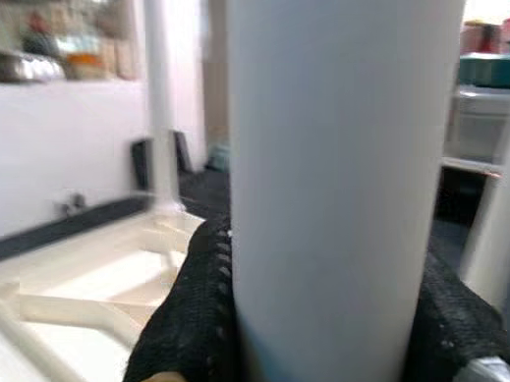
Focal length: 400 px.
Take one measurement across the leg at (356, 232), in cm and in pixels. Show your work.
Actual size ≈ 3.0 cm
Edges: (232, 232), (428, 232)
Size in pixels = 428 − 232 = 196 px
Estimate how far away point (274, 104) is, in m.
0.054
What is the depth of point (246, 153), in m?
0.058
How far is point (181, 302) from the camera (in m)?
0.063
